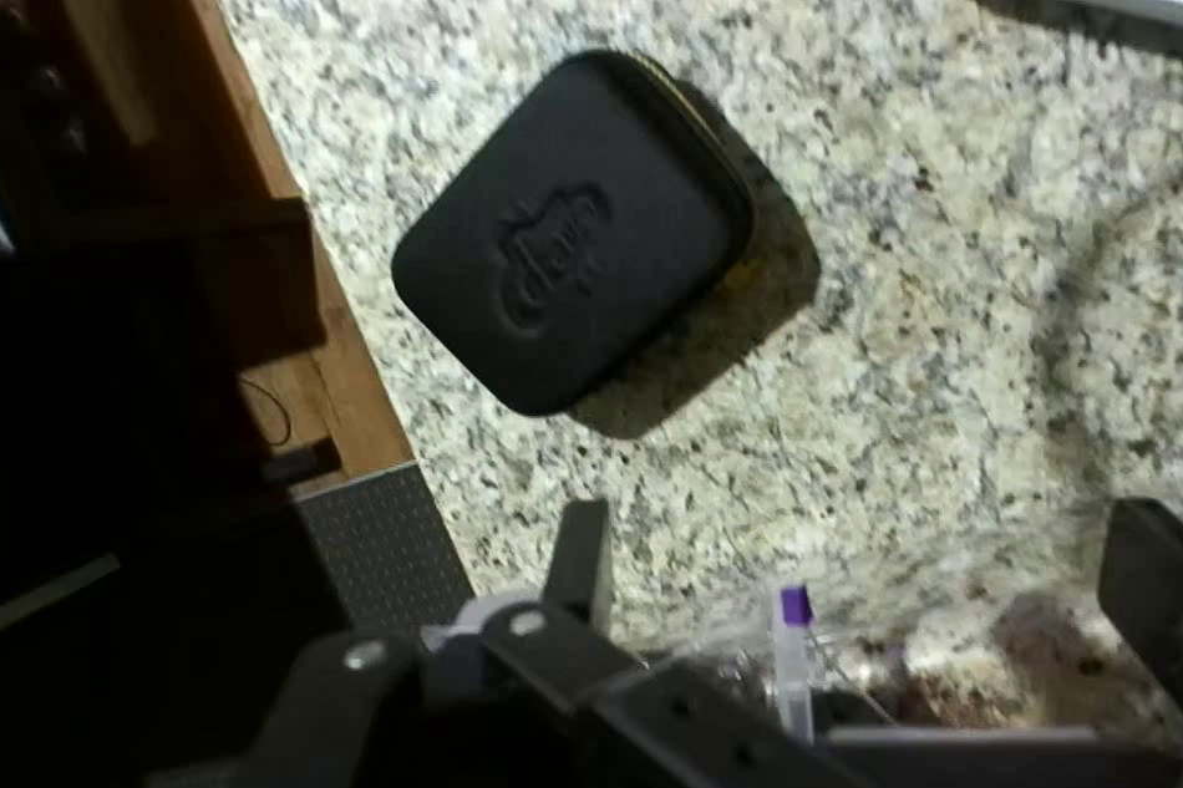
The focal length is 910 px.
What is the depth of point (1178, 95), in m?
0.337
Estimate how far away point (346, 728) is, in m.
0.095
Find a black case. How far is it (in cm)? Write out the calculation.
Position in the image: (584, 228)
Edge pixels: (455, 354), (696, 113)
Size in pixels = sqrt((696 - 455)^2 + (354 - 113)^2) = 341 px
True size ≈ 15.3 cm
Distance = focal length * true size / size in pixels = 910 * 15.3 / 341 = 40.8 cm
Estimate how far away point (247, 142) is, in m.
1.406
